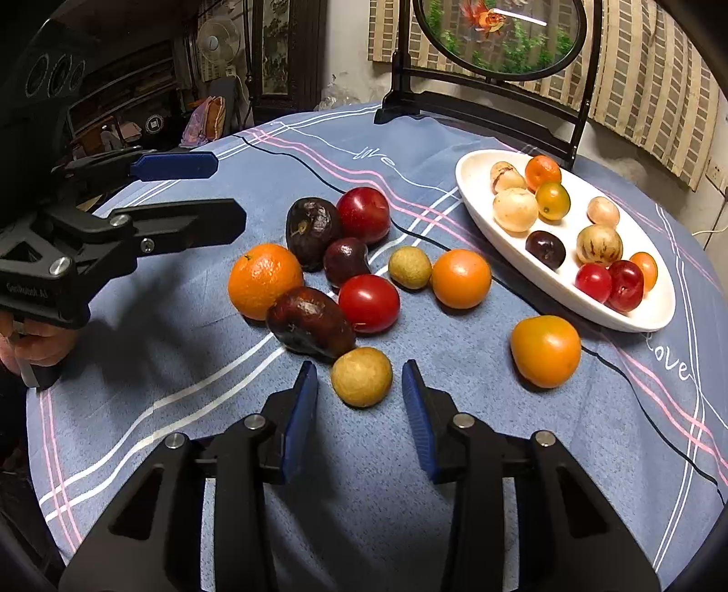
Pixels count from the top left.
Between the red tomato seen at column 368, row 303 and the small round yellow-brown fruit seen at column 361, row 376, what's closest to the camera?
the small round yellow-brown fruit

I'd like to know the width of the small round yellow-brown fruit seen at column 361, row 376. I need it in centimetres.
2.8 centimetres

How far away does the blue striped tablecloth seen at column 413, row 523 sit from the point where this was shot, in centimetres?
8.5 centimetres

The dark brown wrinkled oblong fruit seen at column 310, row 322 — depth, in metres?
0.117 metres

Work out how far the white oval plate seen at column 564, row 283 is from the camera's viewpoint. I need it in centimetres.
12.7 centimetres

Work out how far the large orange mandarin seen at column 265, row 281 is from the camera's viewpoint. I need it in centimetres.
13.5 centimetres

